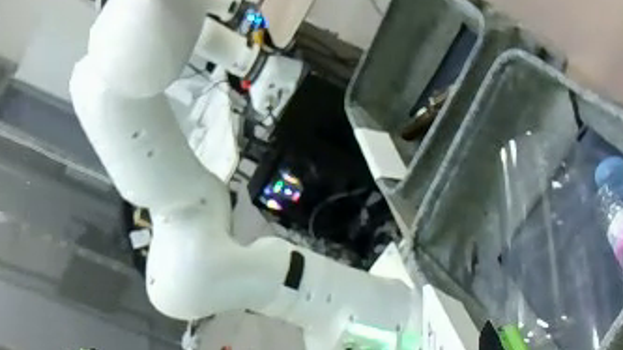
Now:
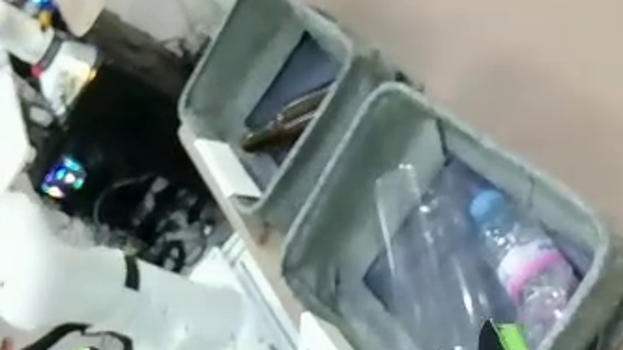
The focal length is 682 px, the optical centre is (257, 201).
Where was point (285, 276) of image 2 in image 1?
[415, 251]
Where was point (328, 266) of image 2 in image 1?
[465, 245]
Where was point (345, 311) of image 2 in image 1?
[478, 291]
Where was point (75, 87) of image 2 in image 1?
[282, 98]
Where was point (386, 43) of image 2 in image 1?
[534, 22]
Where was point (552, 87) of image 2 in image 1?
out of view
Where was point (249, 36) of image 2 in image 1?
[409, 27]
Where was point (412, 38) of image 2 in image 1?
[563, 18]
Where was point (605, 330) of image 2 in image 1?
out of view
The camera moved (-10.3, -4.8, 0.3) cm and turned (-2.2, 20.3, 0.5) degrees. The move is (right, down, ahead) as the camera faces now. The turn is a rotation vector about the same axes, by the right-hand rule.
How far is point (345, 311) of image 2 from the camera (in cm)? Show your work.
Match in image 1: (478, 291)
Lens distortion: too large to triangulate
Depth ≈ 64.5 cm
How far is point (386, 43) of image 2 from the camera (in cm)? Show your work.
Match in image 1: (534, 22)
Lens distortion: too large to triangulate
Depth ≈ 82.5 cm
